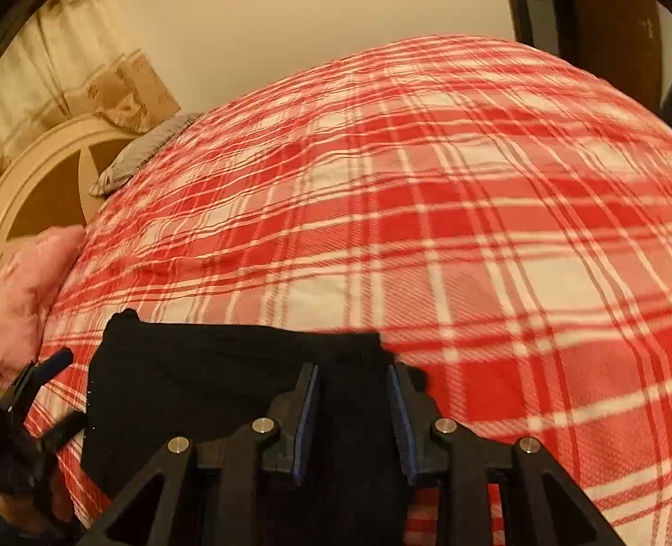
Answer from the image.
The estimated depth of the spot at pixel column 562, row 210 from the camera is 170mm.
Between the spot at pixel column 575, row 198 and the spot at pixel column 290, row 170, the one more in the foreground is the spot at pixel column 575, row 198.
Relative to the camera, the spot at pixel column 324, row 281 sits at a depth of 206mm.
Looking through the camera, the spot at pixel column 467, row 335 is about 141mm away.
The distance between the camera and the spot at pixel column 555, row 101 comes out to 287mm.
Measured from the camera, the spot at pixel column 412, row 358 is 145mm away.
